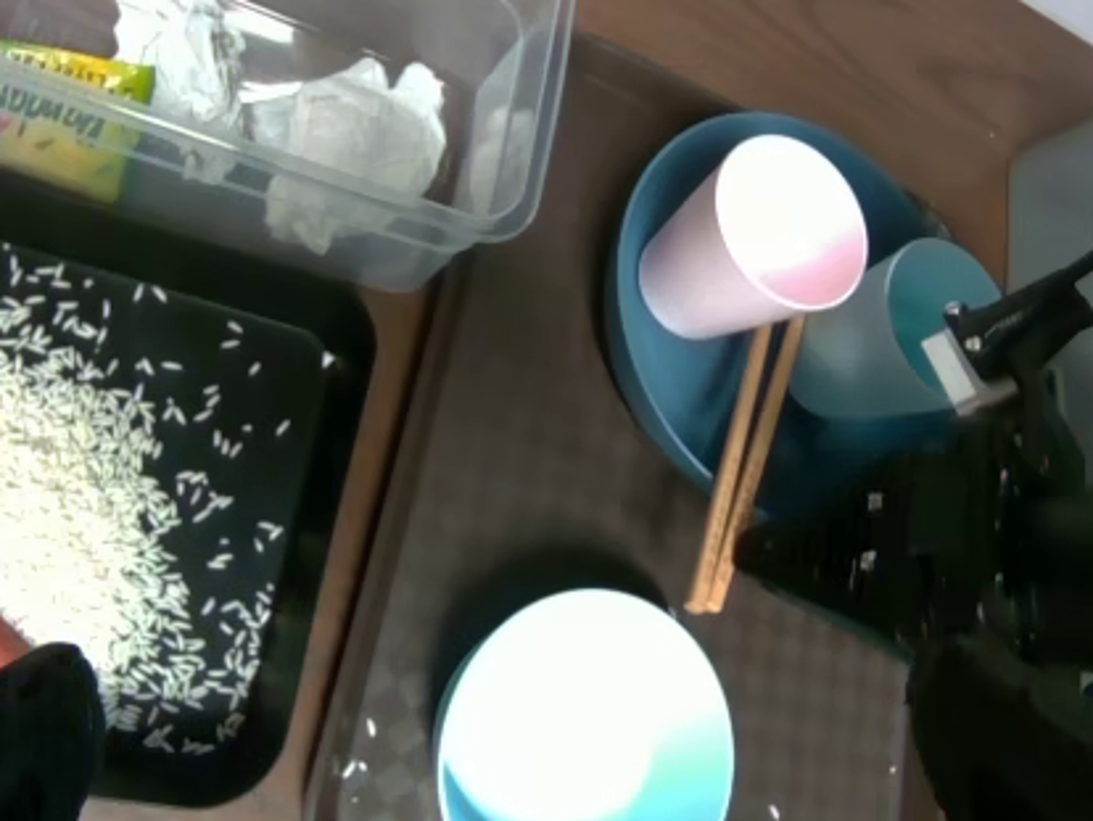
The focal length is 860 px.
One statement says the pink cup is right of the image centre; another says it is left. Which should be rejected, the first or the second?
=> the second
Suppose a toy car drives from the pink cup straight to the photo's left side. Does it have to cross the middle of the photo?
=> yes
